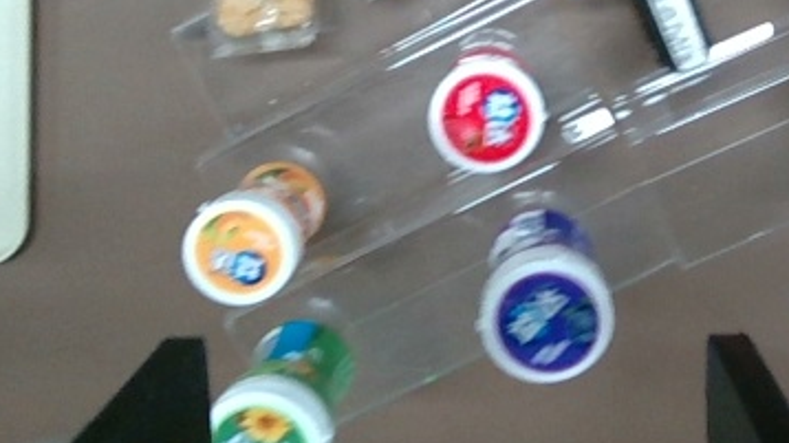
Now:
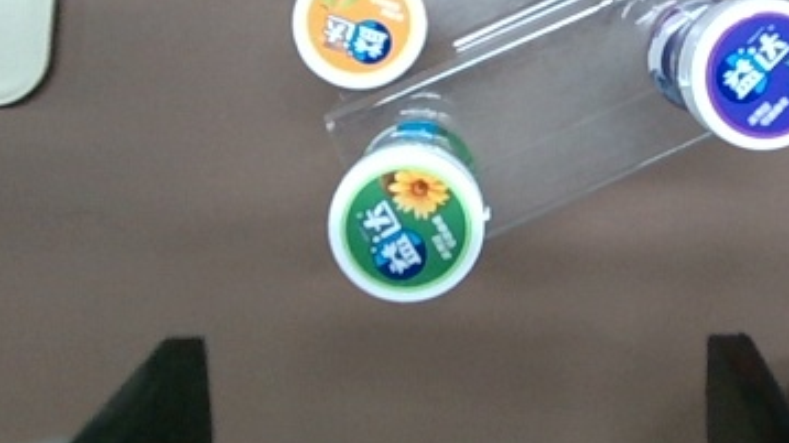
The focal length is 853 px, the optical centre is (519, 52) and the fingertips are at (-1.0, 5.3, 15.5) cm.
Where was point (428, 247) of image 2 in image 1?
out of view
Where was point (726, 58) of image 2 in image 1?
[509, 311]
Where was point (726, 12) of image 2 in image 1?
[512, 271]
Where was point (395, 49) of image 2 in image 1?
[272, 270]
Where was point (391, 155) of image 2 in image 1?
[246, 392]
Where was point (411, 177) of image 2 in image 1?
[260, 413]
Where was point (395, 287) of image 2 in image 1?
out of view
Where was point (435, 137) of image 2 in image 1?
[294, 358]
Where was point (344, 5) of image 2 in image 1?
[225, 239]
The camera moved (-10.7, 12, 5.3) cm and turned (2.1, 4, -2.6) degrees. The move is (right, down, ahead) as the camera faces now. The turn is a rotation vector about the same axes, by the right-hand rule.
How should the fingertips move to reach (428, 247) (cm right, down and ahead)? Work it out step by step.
Same point in image 1: out of view, so can't triangulate
Depth ≈ 29.8 cm
Right of the camera = (x − centre x) × depth / focal length = (428 − 519) × 29.8 / 853 = -3.2 cm
Down from the camera = (y − centre y) × depth / focal length = (247 − 52) × 29.8 / 853 = 6.8 cm
From the fingertips = (right, down, depth) − fingertips = (-3.2, 6.8, 29.8) − (-1.0, 5.3, 15.5) = (-2.2, 1.5, 14.3) cm
If I closed now, would that point be between the fingertips? no
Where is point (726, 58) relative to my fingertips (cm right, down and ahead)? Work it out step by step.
Same point in image 1: (509, 311)
Lens distortion: small
With the camera's turn undone = (509, 311) rotated by (-2.1, -4, 2.6) degrees = (436, 345)
Parallax in x = 436 − 726 = -290 px
Pixels from centre = 436 − 519 = -83 px
Depth = (focal length × move right − pixels from centre × move ahead) / parallax = (853 × (-10.7) − (-83) × 5.3) / (-290) = (-9127.1 − (-439.9)) / (-290) = -8687.2 / (-290) = 30.0 cm
Right of the camera = (x − centre x) × depth / focal length = (726 − 519) × 30.0 / 853 = 7.3 cm
Down from the camera = (y − centre y) × depth / focal length = (58 − 52) × 30.0 / 853 = 0.2 cm
From the fingertips = (right, down, depth) − fingertips = (7.3, 0.2, 30.0) − (-1.0, 5.3, 15.5) = (8.3, -5.1, 14.5) cm
If I closed now, would that point be between the fingertips? no
